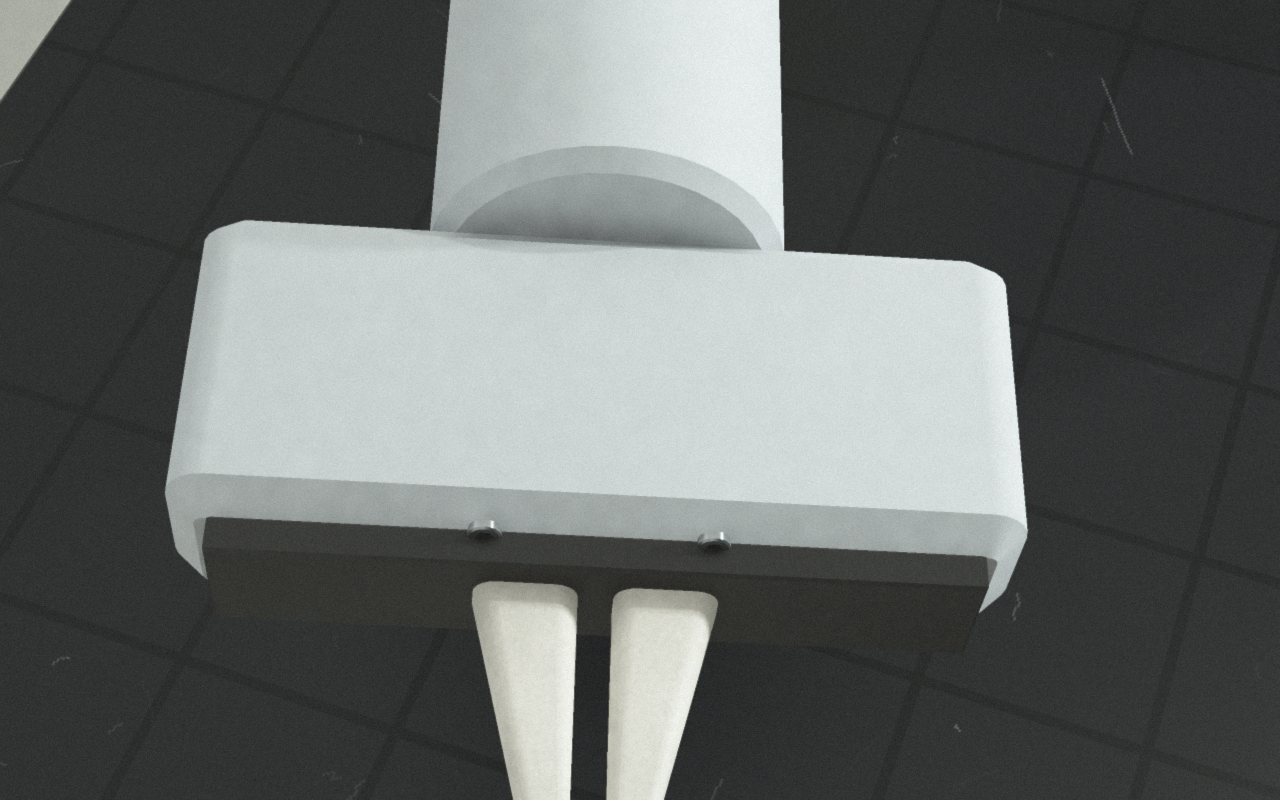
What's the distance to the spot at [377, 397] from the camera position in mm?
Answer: About 344 millimetres.
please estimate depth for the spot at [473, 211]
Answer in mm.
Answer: About 364 millimetres.
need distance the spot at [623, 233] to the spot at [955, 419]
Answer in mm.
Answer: About 62 millimetres.
